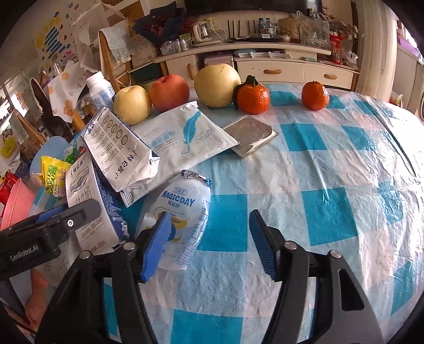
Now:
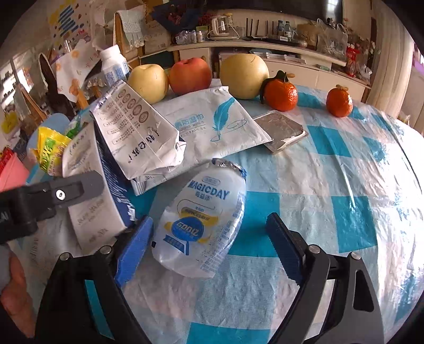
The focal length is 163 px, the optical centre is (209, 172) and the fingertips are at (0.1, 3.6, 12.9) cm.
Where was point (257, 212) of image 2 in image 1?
[225, 213]
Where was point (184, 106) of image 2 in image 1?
[158, 126]
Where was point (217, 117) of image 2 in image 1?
[186, 131]
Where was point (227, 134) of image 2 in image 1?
[195, 145]
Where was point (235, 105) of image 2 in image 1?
[201, 118]
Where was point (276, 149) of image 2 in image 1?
[244, 154]
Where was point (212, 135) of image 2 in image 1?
[183, 148]
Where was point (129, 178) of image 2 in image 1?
[118, 190]
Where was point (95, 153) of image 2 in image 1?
[93, 177]
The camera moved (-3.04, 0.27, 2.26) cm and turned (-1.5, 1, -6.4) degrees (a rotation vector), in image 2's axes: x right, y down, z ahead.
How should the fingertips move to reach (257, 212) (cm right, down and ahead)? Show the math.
Same point in image 1: (225, 213)
Lens distortion: too large to triangulate
Estimated depth ~ 12.7 cm
Right of the camera ~ 3.9 cm
Down from the camera ~ 3.3 cm
From the fingertips = (right, down, depth) - fingertips = (3.9, 3.3, 12.7) - (0.1, 3.6, 12.9) = (3.8, -0.3, -0.2) cm
Is that point where the fingertips would close? maybe
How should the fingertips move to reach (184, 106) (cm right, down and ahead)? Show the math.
Same point in image 1: (158, 126)
Lens distortion: small
Corrected for the turn = (158, 126) rotated by (1.5, -1, 6.4) degrees = (160, 115)
Shift in x = 160 - 184 = -24 px
Pixels from centre = 160 - 209 = -49 px
Depth = (focal length * move right - pixels from centre * move ahead) / shift = (163 * (-3.04) - (-49) * 2.26) / (-24) = (-495.52 - (-110.74)) / (-24) = -384.78 / (-24) = 16.0 cm
Right of the camera ~ -2.7 cm
Down from the camera ~ -7.0 cm
From the fingertips = (right, down, depth) - fingertips = (-2.7, -7.0, 16.0) - (0.1, 3.6, 12.9) = (-2.8, -10.6, 3.1) cm
Is that point where the fingertips would close? no
